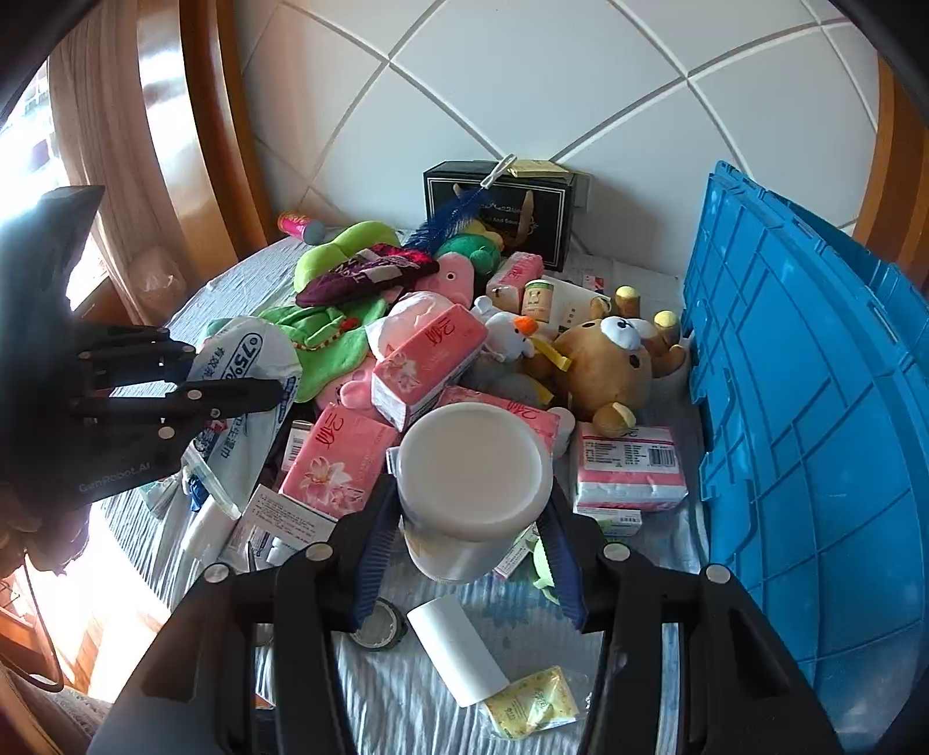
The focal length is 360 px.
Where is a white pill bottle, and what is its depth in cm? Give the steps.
Location: (474, 481)
Endpoints: (403, 437), (518, 535)
Span in pixels = sqrt((518 - 403)^2 + (535 - 437)^2) = 151 px
Physical span ≈ 4.2 cm
Distance from the camera = focal length * physical span / span in pixels = 360 * 4.2 / 151 = 10.0 cm
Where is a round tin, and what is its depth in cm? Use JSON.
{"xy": [377, 625], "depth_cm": 27.3}
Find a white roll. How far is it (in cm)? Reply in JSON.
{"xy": [458, 650], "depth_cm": 23.9}
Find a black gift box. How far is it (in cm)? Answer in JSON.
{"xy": [501, 209], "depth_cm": 59.5}
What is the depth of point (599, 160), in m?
0.559
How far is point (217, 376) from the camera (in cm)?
14.7
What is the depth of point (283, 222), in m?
0.839
